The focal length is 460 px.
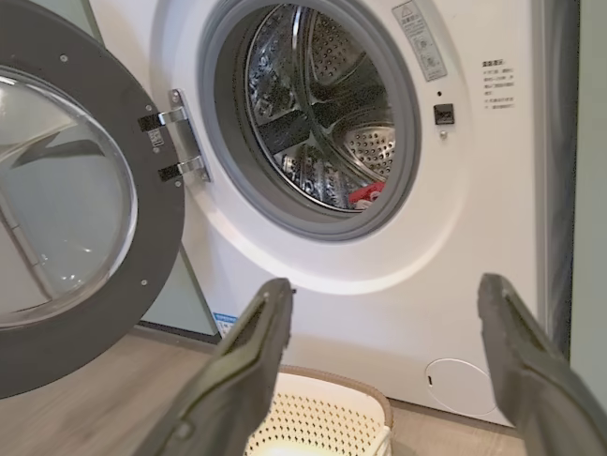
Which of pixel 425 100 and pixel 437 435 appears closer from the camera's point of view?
pixel 425 100

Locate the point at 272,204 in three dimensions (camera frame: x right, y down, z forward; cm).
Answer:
(-4.3, -3.5, 68.9)

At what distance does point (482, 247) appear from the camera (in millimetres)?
504

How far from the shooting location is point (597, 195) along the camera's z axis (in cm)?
41.0

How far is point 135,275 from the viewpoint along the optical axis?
26.56 inches

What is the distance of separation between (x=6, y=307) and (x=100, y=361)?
625 mm

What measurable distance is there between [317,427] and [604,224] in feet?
1.61

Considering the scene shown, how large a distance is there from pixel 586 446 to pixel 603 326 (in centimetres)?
51.6

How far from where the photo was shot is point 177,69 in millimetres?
656

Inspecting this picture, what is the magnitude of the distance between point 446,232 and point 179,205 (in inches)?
15.57

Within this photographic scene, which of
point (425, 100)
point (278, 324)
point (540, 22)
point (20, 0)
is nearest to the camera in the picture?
point (278, 324)

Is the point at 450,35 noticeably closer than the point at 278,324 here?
No

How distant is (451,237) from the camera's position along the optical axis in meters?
0.52

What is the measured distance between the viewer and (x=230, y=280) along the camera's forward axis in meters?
0.81

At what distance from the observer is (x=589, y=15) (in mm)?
345

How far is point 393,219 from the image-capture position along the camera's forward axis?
0.58 meters

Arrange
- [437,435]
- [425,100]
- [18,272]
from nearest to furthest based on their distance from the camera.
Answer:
[425,100] < [18,272] < [437,435]

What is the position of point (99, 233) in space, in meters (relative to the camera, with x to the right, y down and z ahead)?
(-0.260, 0.006, 0.643)

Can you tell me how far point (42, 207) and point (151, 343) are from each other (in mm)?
635

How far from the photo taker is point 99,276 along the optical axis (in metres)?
0.64

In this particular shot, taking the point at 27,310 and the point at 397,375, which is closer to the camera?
the point at 27,310

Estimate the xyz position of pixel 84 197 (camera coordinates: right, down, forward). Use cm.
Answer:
(-27.2, -3.9, 62.5)

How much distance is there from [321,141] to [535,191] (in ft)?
1.79
